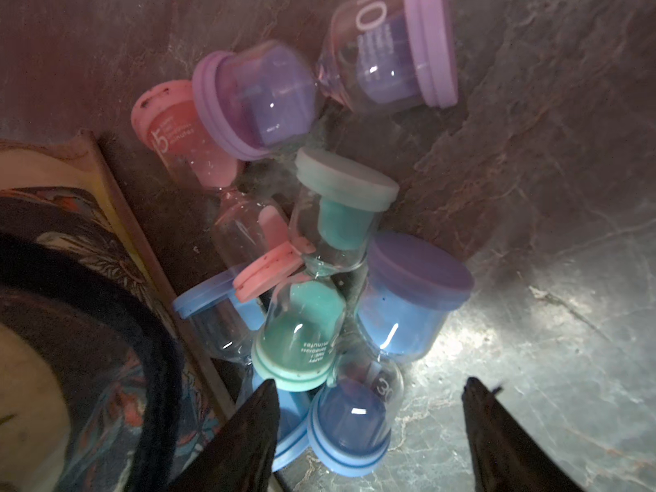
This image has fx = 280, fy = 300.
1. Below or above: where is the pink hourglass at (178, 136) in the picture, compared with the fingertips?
above
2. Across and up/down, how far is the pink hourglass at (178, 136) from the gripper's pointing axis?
9.0 cm to the left, 7.1 cm up
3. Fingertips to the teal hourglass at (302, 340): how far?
4.9 cm
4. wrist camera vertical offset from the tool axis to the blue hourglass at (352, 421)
4.0 cm down
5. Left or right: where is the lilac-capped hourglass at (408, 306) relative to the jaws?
right
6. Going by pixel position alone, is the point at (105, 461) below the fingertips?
yes
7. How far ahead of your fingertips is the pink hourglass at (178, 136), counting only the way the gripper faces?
7.3 cm
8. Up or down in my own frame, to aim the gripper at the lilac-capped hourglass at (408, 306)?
up
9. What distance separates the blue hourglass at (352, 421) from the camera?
12.9 cm
